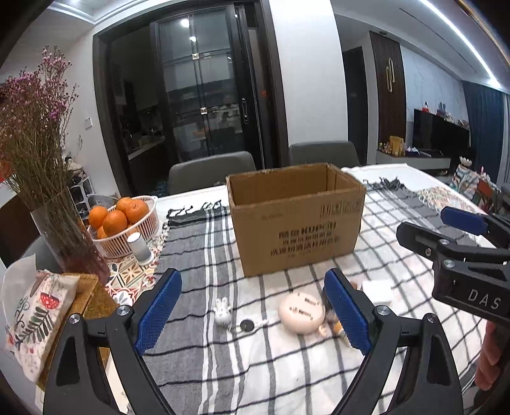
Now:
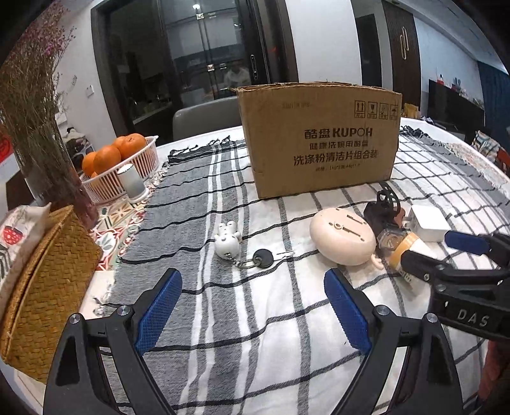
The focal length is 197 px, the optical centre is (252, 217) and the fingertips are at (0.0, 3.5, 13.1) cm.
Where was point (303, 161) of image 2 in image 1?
[278, 252]
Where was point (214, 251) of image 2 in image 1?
[214, 320]
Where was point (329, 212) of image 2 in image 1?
[291, 298]
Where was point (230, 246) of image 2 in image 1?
[225, 319]
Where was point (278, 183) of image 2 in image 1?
[259, 267]
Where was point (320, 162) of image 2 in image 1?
[291, 252]
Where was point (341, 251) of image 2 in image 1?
[297, 326]
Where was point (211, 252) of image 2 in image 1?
[212, 320]
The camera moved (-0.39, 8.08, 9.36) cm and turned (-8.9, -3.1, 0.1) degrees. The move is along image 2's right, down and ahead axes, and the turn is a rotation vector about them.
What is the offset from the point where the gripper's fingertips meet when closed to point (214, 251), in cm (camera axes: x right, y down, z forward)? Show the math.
Match in image 1: (214, 320)
Lens distortion: too large to triangulate
Estimated depth ~ 20.6 cm
Right of the camera ~ -4.1 cm
Down from the camera ~ 3.7 cm
Offset = (right, down, depth) - fingertips = (-4.1, 3.7, 20.6) - (0.0, 3.5, 13.1) = (-4.1, 0.2, 7.5) cm
Between the fingers? no
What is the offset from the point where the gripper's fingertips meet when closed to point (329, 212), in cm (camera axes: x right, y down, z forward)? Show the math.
Match in image 1: (291, 298)
Lens distortion: too large to triangulate
Estimated depth ~ 18.5 cm
Right of the camera ~ 7.6 cm
Down from the camera ~ -0.5 cm
Offset = (right, down, depth) - fingertips = (7.6, -0.5, 18.5) - (0.0, 3.5, 13.1) = (7.6, -4.0, 5.4) cm
Between the fingers? no
